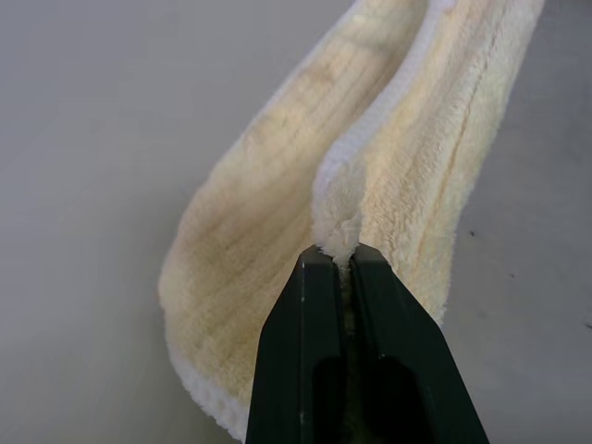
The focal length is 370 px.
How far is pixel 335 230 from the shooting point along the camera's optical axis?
0.276 feet

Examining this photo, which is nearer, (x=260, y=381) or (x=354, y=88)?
(x=260, y=381)

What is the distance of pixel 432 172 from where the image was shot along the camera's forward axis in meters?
0.115

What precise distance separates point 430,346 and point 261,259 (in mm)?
70

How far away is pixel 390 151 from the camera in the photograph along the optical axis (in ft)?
0.361

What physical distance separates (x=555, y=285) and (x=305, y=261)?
0.172m

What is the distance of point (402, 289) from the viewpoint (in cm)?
7.2

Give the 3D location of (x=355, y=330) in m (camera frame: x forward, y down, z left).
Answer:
(0.072, 0.021, -0.012)

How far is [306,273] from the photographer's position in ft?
0.248

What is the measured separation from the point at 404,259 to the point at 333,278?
0.128ft

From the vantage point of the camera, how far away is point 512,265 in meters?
0.189

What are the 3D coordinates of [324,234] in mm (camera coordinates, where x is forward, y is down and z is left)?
(84, 2, -6)

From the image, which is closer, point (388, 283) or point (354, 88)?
point (388, 283)

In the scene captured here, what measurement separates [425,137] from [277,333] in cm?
8.4

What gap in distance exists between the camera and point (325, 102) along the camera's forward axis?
0.513 feet

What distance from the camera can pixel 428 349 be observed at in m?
0.062

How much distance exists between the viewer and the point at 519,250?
193 mm

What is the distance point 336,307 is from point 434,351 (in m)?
0.018

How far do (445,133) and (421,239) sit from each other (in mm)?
38

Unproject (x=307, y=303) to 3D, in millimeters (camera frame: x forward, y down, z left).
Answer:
(69, 15, -2)
